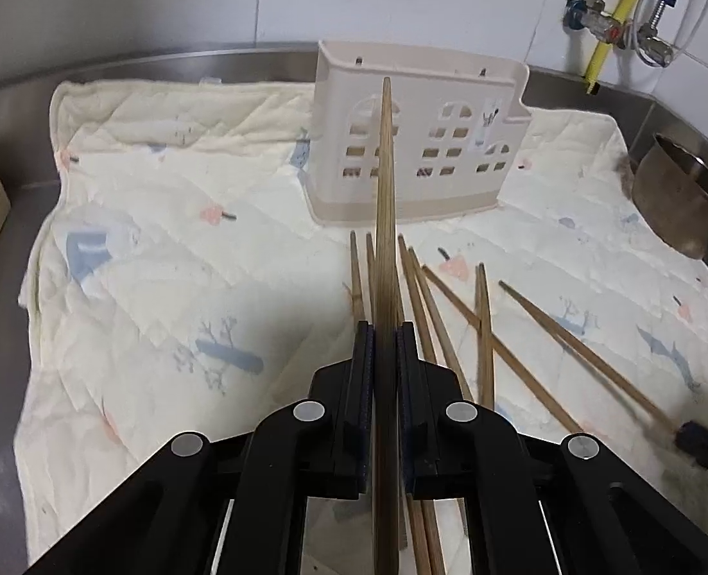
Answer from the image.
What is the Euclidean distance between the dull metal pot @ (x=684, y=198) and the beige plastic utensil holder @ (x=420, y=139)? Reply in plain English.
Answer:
Taking depth into account, the dull metal pot @ (x=684, y=198) and the beige plastic utensil holder @ (x=420, y=139) are 34.3 cm apart.
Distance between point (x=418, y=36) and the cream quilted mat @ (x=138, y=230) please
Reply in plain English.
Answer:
The direct distance between point (x=418, y=36) and the cream quilted mat @ (x=138, y=230) works out to 33.7 cm.
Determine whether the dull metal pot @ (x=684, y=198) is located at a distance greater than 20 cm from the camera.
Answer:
Yep.
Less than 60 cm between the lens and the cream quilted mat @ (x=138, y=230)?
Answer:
Yep.
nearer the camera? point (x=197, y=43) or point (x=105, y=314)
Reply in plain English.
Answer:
Of point (x=197, y=43) and point (x=105, y=314), the one in front from the camera's view is point (x=105, y=314).
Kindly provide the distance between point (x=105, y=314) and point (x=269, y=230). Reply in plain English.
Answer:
distance from point (x=105, y=314) to point (x=269, y=230) is roughly 14.9 cm
